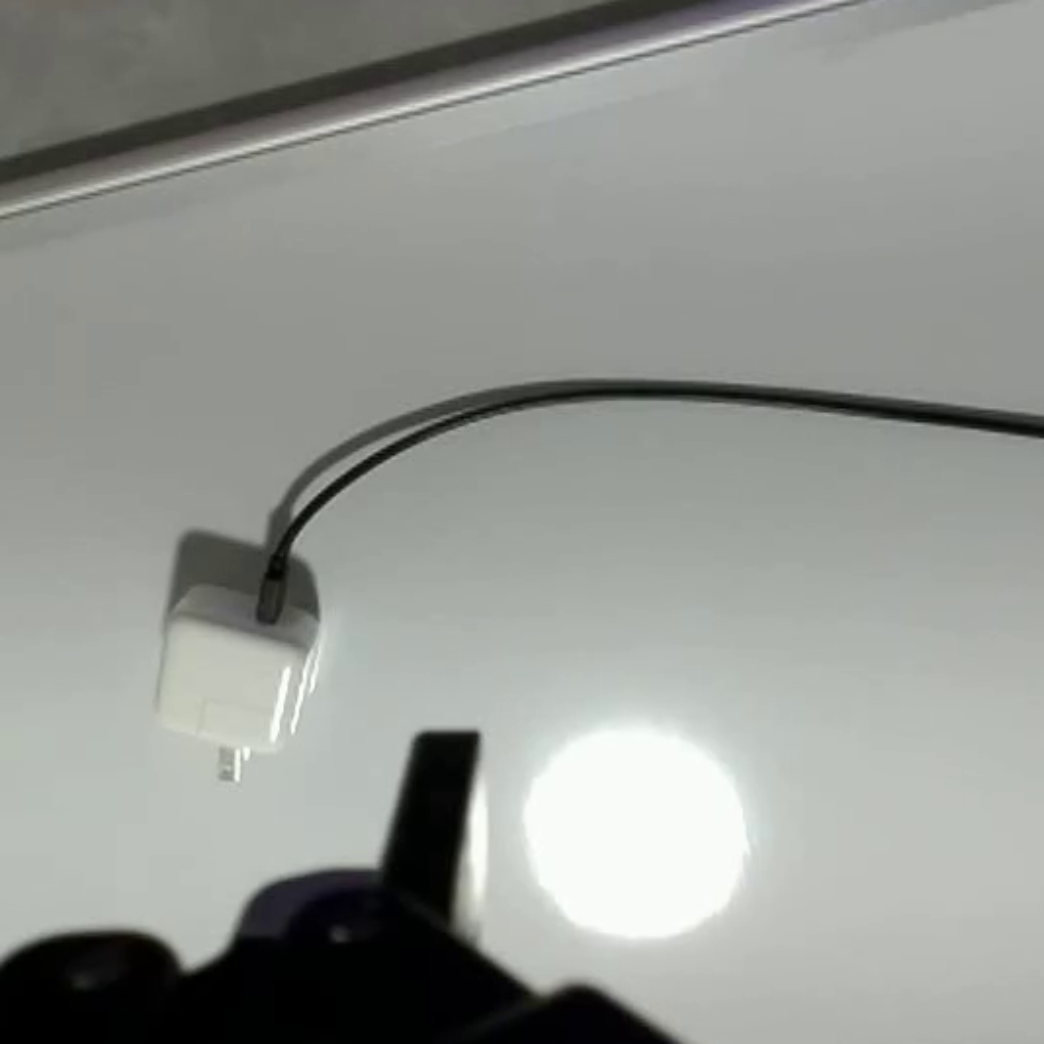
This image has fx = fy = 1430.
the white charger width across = 46 mm
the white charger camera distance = 458 mm
